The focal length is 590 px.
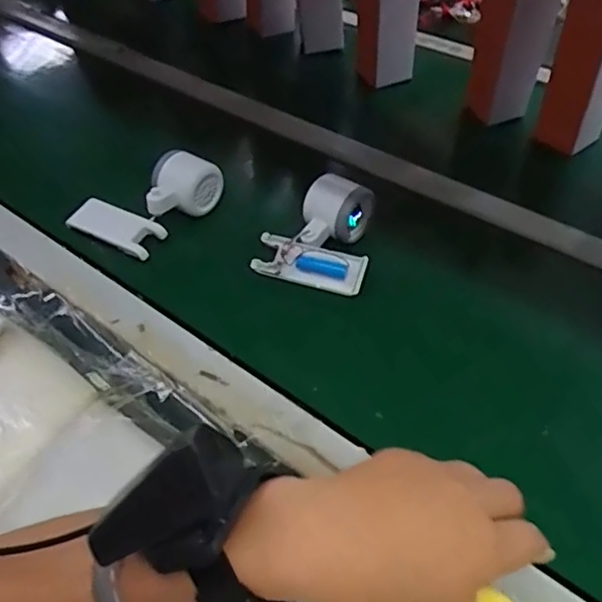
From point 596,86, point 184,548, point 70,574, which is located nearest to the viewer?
point 184,548

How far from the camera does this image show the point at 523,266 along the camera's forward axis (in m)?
0.74

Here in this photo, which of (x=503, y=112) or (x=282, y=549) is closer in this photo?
(x=282, y=549)

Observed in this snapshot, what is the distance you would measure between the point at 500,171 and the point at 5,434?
641mm

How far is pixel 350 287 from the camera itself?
0.54 m

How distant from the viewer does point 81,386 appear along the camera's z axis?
0.47 m

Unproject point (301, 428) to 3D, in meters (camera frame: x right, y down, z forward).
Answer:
(0.001, 0.094, 0.446)

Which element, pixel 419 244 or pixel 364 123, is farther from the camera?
pixel 364 123

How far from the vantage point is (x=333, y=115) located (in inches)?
35.74

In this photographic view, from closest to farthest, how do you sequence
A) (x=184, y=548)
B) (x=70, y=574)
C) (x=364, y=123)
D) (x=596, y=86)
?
(x=184, y=548) → (x=70, y=574) → (x=596, y=86) → (x=364, y=123)

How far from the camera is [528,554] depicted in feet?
0.97

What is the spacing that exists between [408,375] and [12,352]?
1.593 feet

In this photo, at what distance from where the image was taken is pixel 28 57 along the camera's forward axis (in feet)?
3.75

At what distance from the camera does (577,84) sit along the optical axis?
0.67m

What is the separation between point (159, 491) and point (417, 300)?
1.852 ft

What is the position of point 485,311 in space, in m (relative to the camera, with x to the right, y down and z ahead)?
(0.238, 0.013, 0.767)

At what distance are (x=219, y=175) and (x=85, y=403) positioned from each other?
0.27 m

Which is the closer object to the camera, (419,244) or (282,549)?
(282,549)

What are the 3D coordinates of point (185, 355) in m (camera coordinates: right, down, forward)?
(-0.096, 0.044, 0.496)

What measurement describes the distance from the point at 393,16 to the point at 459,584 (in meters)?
0.71

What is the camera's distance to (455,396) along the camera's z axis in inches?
31.07

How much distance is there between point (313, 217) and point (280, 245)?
47 millimetres

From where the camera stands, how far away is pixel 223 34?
40.24 inches
